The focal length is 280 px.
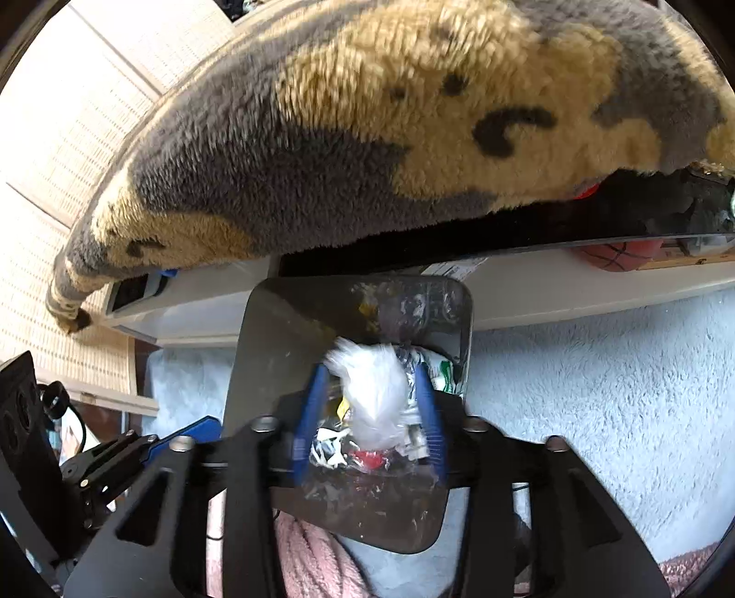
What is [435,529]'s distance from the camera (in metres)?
0.131

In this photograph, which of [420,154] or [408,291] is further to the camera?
[408,291]

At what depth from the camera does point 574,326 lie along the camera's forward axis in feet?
1.093

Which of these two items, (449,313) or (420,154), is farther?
(449,313)

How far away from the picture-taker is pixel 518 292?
12.54 inches

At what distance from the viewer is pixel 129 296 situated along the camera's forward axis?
13.82 inches

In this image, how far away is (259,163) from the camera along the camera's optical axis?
0.276 feet

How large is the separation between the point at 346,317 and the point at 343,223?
0.097 meters

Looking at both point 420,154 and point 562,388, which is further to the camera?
point 562,388

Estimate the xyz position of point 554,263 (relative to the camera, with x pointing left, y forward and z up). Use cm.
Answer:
(-22.8, 28.6, 4.7)

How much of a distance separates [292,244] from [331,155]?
66mm

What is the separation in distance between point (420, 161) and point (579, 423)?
40.8 centimetres

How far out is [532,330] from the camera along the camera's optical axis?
35.7 cm

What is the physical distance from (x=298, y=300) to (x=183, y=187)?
0.145 meters

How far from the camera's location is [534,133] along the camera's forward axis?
68 millimetres

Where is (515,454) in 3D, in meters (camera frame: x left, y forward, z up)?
(-0.043, 0.064, -0.044)

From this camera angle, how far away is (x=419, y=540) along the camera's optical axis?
0.131 m

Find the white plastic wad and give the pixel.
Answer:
(377, 395)
